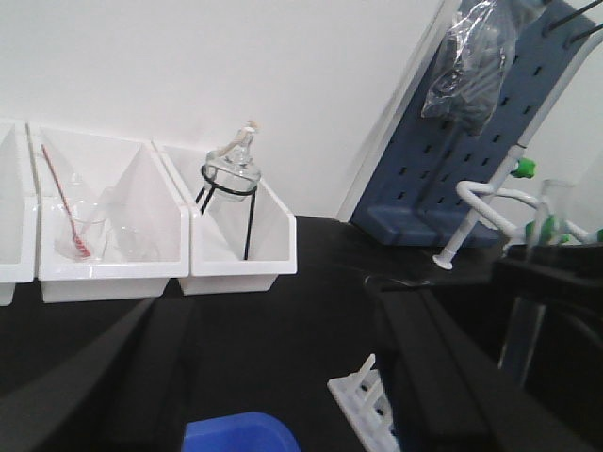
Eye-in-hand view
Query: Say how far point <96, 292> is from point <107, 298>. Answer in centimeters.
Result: 1.9 cm
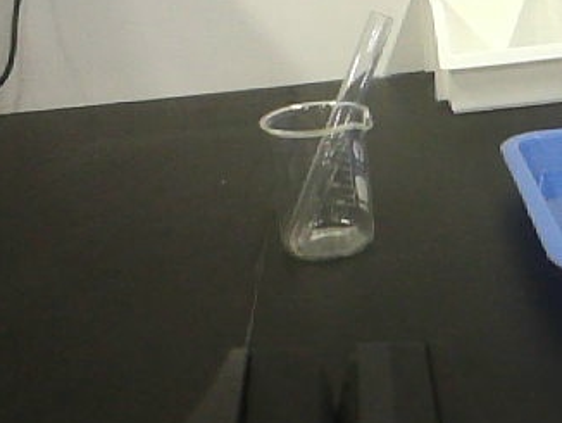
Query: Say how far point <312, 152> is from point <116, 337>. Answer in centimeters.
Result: 17.3 cm
